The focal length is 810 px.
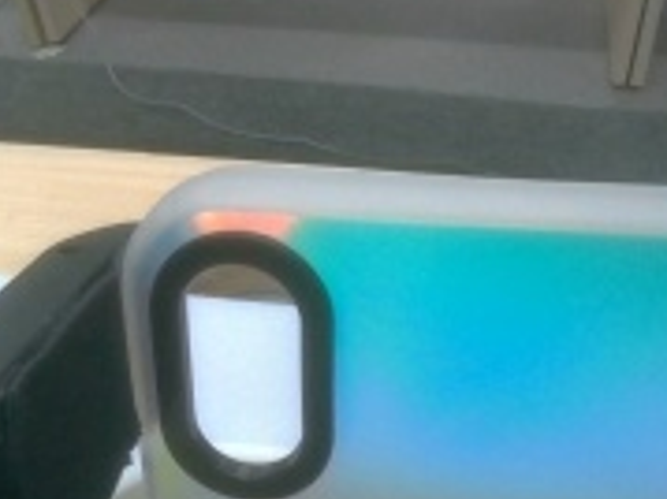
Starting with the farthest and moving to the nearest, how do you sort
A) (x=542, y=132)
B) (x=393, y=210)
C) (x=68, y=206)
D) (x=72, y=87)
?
(x=72, y=87) → (x=542, y=132) → (x=68, y=206) → (x=393, y=210)

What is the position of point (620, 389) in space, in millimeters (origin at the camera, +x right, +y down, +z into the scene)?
(28, 14, 78)

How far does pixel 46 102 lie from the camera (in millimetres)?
1566

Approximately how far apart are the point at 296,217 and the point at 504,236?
0.063 ft

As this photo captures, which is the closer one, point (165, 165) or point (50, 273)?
point (50, 273)

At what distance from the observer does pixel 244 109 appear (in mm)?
1519

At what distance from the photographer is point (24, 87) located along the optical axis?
63.22 inches

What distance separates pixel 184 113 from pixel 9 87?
373 millimetres

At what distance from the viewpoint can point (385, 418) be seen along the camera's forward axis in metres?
0.082

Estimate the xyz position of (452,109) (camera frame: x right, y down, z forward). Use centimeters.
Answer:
(22.4, -26.2, 149.5)

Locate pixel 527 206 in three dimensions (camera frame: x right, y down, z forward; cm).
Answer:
(1.8, -0.4, 7.3)

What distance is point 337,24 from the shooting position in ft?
5.726

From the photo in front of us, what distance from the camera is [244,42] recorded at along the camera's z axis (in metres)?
1.693

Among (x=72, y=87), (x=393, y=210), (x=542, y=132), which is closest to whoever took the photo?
(x=393, y=210)

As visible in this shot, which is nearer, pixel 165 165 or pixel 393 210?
pixel 393 210

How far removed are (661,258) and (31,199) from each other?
315 mm

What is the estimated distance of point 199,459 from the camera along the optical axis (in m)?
0.086

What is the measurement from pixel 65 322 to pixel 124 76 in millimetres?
1628

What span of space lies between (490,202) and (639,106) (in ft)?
5.039

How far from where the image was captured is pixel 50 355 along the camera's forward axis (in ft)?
0.252

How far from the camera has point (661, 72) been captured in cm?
155.8

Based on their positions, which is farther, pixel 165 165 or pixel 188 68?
pixel 188 68
